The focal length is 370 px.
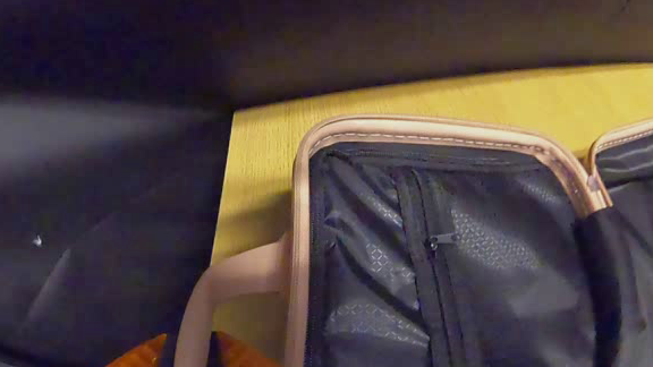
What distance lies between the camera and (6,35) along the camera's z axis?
182 mm

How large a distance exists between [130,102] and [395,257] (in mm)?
283

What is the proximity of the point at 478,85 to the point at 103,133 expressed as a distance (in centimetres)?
40.5

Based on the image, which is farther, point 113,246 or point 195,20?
point 113,246

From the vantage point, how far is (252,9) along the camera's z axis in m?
0.245

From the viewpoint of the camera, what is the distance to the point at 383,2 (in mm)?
262

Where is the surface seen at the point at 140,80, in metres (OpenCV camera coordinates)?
(-0.163, -0.108, 0.289)

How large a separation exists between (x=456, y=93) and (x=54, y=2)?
378 millimetres

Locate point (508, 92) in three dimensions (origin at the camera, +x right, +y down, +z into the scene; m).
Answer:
(0.214, -0.108, 0.363)

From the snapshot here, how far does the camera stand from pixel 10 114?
24.2cm

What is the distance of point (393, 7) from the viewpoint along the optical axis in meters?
0.268

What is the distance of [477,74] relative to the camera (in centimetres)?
37.8

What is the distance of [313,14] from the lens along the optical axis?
0.263 meters

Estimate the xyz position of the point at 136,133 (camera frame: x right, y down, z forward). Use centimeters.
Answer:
(-19.0, -5.9, 33.4)

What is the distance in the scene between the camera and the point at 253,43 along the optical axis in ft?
0.927

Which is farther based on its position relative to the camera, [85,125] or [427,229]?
[85,125]

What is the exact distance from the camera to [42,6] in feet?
0.575

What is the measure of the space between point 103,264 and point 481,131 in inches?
14.73

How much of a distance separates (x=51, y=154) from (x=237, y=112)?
0.200 m

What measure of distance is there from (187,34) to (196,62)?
0.039 meters
